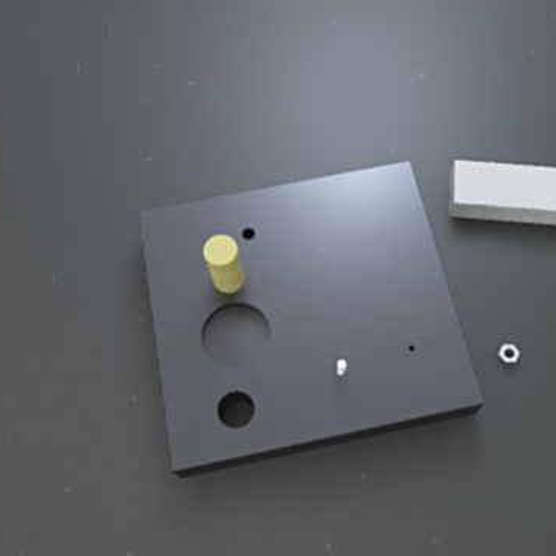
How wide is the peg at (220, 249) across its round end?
2.3 cm
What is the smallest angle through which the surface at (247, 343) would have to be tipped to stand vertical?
90 deg
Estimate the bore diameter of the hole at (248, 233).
1.1 cm
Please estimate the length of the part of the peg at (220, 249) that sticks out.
5.0 cm
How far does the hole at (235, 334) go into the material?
0.8 cm
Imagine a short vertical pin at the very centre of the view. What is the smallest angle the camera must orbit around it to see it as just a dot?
24 deg
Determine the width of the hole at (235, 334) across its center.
5.0 cm
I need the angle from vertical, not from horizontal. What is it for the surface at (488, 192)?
90 deg
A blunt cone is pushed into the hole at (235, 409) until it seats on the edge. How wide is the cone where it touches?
2.6 cm
